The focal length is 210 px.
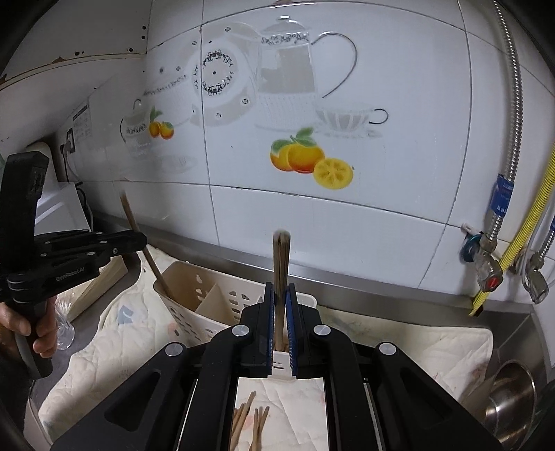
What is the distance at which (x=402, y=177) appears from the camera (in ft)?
0.662

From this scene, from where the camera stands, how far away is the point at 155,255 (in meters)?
0.373

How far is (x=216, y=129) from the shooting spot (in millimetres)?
250

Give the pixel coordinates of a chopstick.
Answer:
(280, 267)

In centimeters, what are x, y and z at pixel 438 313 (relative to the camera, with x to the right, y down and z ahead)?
(24.5, 11.7, 24.0)

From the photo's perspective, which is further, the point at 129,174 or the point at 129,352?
the point at 129,174

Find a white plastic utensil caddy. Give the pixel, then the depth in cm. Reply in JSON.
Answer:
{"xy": [205, 302], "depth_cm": 25.3}

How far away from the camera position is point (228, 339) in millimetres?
70

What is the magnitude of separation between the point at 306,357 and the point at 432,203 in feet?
0.763

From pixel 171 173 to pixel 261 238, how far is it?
19.0 cm

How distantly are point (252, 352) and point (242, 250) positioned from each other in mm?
284

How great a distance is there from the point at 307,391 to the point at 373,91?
0.384m

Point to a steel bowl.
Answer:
[510,399]

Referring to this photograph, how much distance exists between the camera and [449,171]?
17.2 centimetres

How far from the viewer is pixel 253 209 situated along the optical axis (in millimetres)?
298

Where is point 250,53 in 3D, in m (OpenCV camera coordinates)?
(-0.031, -0.214, 0.181)

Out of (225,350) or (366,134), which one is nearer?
(225,350)

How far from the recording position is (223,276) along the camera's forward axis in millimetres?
257

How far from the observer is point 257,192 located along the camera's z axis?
0.919 feet

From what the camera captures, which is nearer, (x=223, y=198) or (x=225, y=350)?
(x=225, y=350)

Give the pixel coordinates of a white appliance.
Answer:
(52,205)
